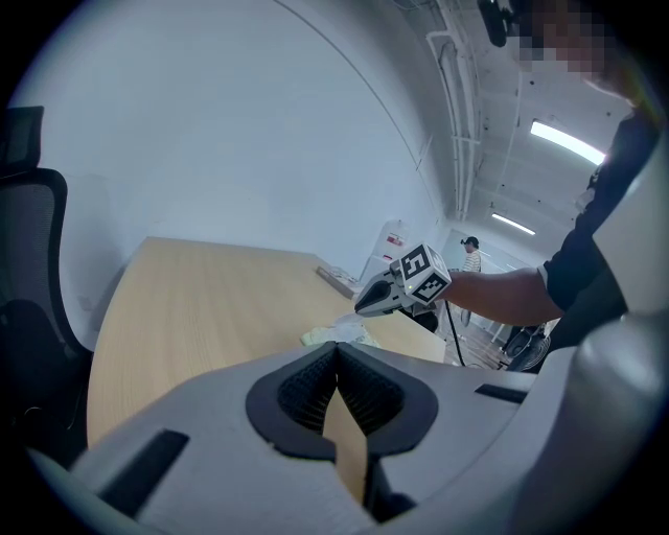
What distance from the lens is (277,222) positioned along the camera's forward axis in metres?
0.895

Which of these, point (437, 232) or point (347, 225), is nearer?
point (347, 225)

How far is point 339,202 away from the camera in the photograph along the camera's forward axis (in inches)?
45.85

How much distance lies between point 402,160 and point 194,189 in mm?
1876

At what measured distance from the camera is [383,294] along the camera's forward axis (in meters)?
0.345

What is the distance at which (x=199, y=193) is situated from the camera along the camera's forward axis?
0.542 meters

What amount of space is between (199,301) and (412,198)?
8.057 ft

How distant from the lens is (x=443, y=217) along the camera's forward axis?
3876 millimetres

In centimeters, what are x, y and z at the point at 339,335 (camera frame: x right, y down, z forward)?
(1.0, 16.0, 33.6)

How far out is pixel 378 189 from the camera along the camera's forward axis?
1.434 meters

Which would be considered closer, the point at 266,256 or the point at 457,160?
the point at 266,256

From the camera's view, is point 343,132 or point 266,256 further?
point 343,132

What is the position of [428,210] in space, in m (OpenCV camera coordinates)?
(1.780, -1.034, 2.668)

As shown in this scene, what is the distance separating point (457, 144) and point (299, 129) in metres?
2.276

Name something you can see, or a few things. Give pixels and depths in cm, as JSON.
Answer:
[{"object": "pack", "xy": [338, 335], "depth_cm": 33.5}]

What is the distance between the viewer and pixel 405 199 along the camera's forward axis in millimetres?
1883

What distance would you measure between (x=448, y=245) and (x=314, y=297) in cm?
485.9

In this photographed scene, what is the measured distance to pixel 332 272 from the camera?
0.841 m
